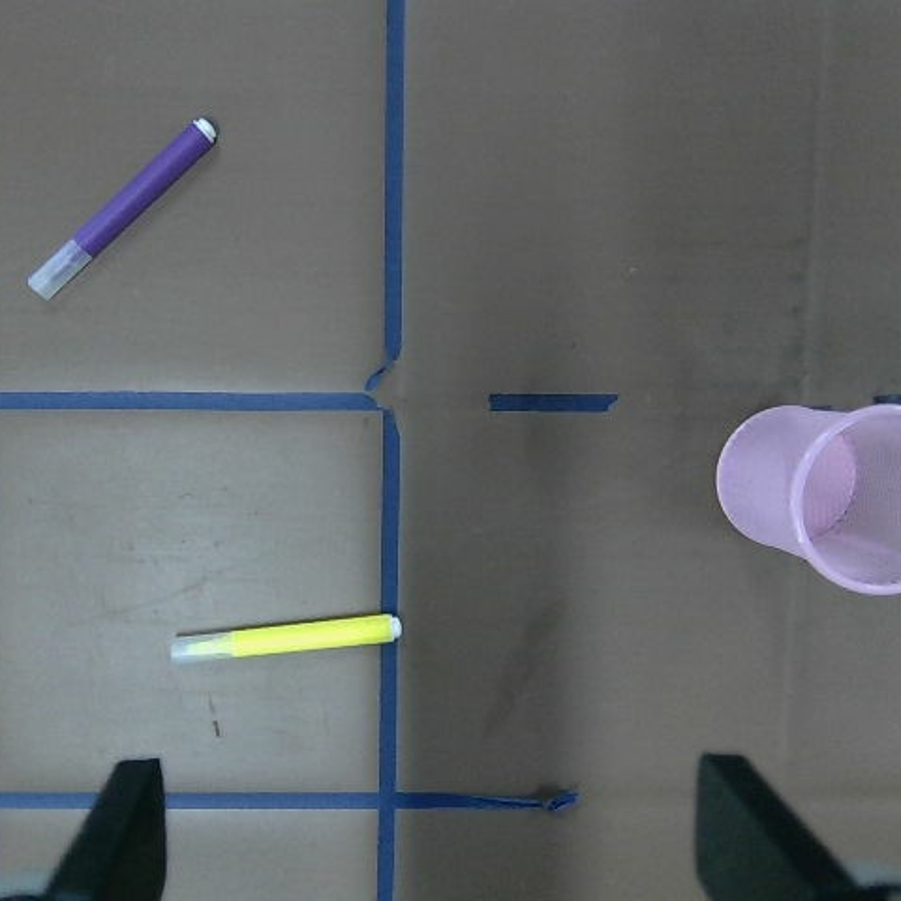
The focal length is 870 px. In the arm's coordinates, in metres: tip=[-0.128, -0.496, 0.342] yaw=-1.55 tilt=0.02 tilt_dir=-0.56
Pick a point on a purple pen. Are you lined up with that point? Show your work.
Purple pen: pixel (121, 211)
Spot straight below the gripper: (383, 499)
Offset right in the image ≈ -0.144 m
Offset up in the image ≈ 0.163 m
Image right, in the arm's axes = (cos(yaw), sin(yaw)) = (cos(-1.55), sin(-1.55)) = (0.021, -1.000)
Image up, in the arm's axes = (-sin(yaw), cos(yaw)) = (1.000, 0.021)
Move = offset right * image right + offset up * image up = -0.144 * (0.021, -1.000) + 0.163 * (1.000, 0.021) = (0.160, 0.147) m
New position = tip + move = (-0.128, -0.496) + (0.160, 0.147) = (0.032, -0.349) m
Distance to move = sqrt(0.160^2 + 0.147^2) = 0.217 m
Lined up (within 0.02 m)? 0.217 >= 0.02, so no
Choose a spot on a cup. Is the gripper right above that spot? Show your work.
Cup: pixel (839, 496)
Spot straight below the gripper: (383, 499)
Offset right in the image ≈ 0.264 m
Offset up in the image ≈ 0.000 m
Image right, in the arm's axes = (cos(yaw), sin(yaw)) = (cos(-1.55), sin(-1.55)) = (0.021, -1.000)
Image up, in the arm's axes = (-sin(yaw), cos(yaw)) = (1.000, 0.021)
Move = offset right * image right + offset up * image up = 0.264 * (0.021, -1.000) + 0.000 * (1.000, 0.021) = (0.006, -0.264) m
New position = tip + move = (-0.128, -0.496) + (0.006, -0.264) = (-0.122, -0.760) m
Distance to move = sqrt(0.006^2 + (-0.264)^2) = 0.264 m
Lined up (within 0.02 m)? 0.264 >= 0.02, so no
